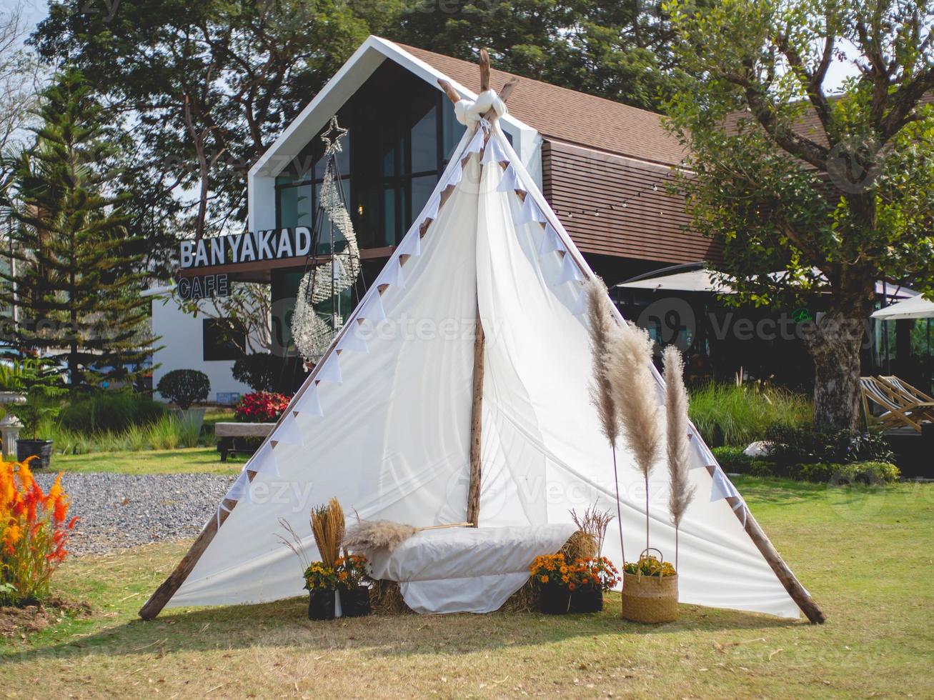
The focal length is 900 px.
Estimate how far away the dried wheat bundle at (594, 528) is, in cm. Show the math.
Opposite edges: (596, 505), (596, 556)
Actual span ≈ 32.1 cm
Apparent span = 556 − 505 = 51 px
Depth = focal length × actual span ÷ apparent span = 900 × 32.1 ÷ 51 = 566.5 cm
